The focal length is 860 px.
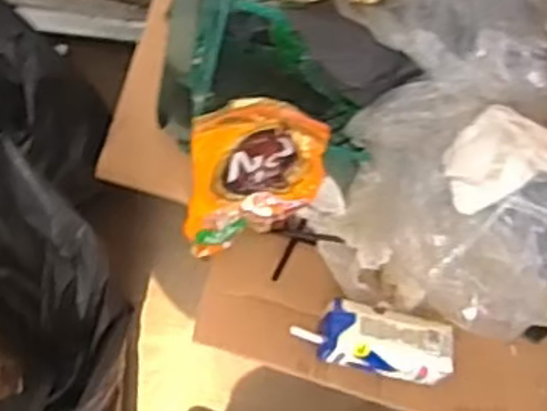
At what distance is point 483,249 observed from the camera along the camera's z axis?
665 mm

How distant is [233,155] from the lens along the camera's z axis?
2.323 feet

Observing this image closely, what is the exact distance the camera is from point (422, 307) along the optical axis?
76.4cm

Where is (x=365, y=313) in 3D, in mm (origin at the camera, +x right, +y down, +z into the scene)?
(74, 89, 755)

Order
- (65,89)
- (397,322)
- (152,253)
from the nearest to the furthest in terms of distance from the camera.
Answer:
(397,322) < (65,89) < (152,253)

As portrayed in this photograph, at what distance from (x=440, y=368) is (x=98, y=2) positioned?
2.304 feet

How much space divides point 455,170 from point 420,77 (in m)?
0.080

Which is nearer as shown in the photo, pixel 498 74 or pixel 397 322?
pixel 498 74

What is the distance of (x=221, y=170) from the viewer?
0.711 m

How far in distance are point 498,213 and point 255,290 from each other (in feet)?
0.769

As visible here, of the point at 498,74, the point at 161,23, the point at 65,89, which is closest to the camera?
the point at 498,74

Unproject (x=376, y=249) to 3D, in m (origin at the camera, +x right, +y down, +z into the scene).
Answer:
(0.085, 0.036, 0.769)

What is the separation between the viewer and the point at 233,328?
78.0 centimetres

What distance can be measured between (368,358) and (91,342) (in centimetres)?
23.2

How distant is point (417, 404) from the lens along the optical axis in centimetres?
78.6

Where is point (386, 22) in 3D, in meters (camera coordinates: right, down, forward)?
(0.089, -0.147, 0.700)

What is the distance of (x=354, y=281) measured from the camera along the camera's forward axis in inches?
31.17

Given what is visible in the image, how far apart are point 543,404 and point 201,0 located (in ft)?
1.569

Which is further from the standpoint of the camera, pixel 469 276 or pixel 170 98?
pixel 170 98

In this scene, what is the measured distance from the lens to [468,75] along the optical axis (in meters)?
0.660

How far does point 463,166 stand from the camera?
0.642 meters

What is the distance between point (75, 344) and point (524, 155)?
36.8 centimetres

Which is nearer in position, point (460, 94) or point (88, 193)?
point (460, 94)
